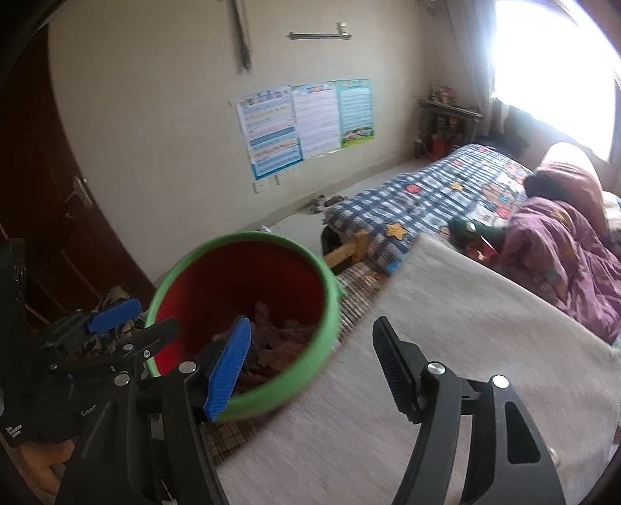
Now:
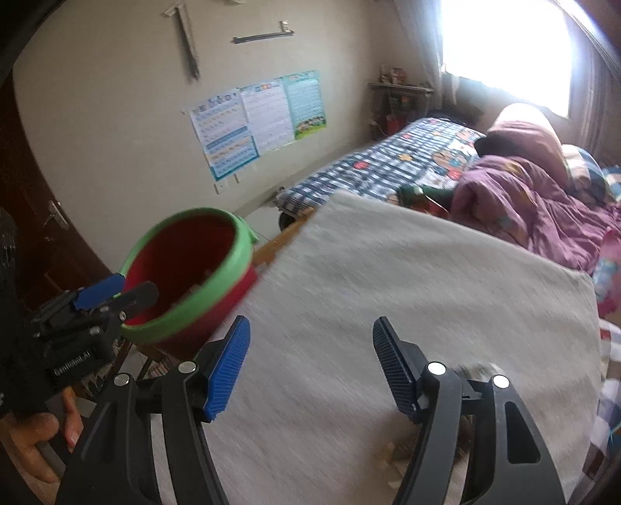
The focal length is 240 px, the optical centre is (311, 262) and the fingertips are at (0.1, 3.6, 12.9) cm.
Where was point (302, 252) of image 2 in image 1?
[392, 314]
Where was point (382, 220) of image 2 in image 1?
[473, 284]
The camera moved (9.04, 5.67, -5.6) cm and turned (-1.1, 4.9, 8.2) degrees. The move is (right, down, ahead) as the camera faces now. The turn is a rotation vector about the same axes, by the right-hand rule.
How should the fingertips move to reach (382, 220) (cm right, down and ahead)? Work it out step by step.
Same point in image 1: (473, 284)
Lens distortion: too large to triangulate
Depth by eye: about 34.0 cm
Right of the camera: about 10.5 cm
Down from the camera: about -6.1 cm
From the fingertips = (right, down, depth) - fingertips = (10.5, -6.1, 34.0) - (0.1, 3.6, 12.9) = (10.4, -9.7, 21.1) cm
Is that point where the fingertips would close? no
